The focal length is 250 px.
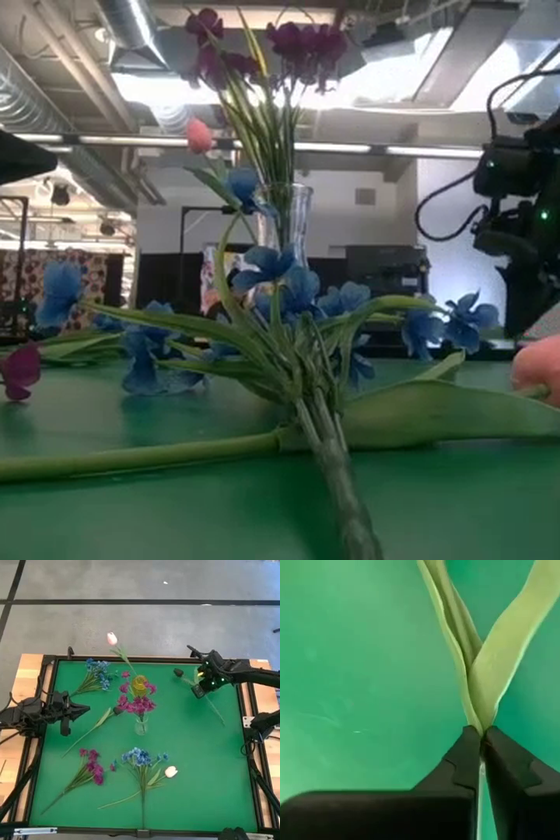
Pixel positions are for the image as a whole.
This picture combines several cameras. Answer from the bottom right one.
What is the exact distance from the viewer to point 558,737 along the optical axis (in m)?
0.123

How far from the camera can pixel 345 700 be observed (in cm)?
16.3

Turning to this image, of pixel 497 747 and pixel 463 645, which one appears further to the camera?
pixel 463 645

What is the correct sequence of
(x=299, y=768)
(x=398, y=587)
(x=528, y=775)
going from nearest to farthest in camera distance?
(x=528, y=775) → (x=398, y=587) → (x=299, y=768)

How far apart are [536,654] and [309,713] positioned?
0.469 feet

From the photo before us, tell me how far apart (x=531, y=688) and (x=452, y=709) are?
1.76 inches

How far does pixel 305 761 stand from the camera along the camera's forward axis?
173 millimetres

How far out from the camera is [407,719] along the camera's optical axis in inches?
5.93

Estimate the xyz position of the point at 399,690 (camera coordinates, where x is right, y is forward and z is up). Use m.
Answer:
(-0.012, 0.152, 0.005)

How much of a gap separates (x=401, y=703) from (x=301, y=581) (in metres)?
0.105

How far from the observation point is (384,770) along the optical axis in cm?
15.6

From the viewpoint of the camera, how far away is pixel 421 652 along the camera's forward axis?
14.7 centimetres

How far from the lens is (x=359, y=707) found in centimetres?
16.0

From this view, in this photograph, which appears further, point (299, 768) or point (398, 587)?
point (299, 768)

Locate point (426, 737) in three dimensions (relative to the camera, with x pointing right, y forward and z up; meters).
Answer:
(0.004, 0.147, -0.021)

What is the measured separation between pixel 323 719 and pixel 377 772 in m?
0.049

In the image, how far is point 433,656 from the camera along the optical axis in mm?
145
